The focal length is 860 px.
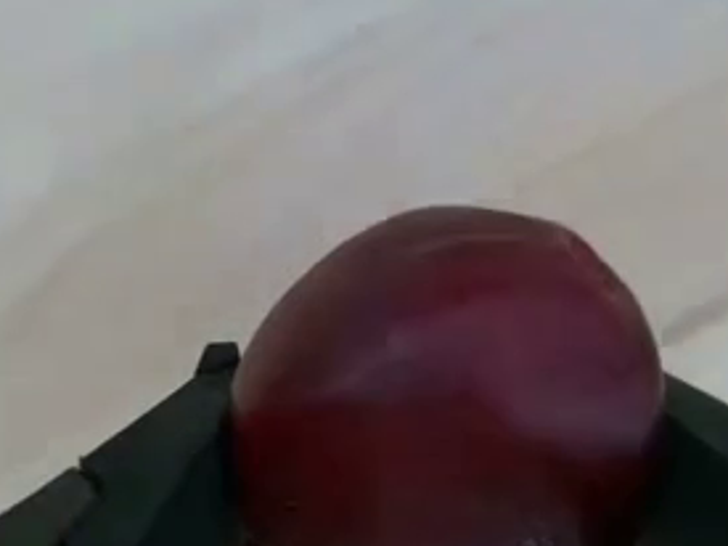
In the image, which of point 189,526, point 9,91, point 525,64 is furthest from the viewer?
point 525,64

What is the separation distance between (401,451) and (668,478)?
29mm

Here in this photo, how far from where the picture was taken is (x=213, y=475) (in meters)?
0.080

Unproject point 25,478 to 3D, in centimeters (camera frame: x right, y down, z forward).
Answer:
(-6.9, 4.2, 17.5)

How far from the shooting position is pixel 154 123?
0.174 metres

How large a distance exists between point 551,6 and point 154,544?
6.29 inches

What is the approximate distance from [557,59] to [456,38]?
24mm

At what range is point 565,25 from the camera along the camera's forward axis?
0.192 meters

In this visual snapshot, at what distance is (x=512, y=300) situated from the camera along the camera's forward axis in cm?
8.3

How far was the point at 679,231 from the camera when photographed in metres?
0.202

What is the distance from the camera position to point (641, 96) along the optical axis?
19.7 cm

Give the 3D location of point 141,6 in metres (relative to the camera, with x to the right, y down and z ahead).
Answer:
(-0.045, -0.054, 0.171)

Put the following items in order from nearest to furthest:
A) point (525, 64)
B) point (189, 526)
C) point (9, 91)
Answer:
point (189, 526)
point (9, 91)
point (525, 64)

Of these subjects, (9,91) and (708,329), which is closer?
(9,91)

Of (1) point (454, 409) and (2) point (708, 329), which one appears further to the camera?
(2) point (708, 329)

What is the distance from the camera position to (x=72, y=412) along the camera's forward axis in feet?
0.576

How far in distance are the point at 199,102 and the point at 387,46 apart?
0.042m

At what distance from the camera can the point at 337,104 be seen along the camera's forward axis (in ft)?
0.597

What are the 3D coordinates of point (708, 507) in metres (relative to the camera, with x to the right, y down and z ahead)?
(0.032, 0.022, 0.081)

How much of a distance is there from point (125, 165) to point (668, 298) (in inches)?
4.99

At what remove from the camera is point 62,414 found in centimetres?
17.5

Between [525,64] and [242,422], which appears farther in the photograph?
[525,64]

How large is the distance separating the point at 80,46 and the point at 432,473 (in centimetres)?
12.6
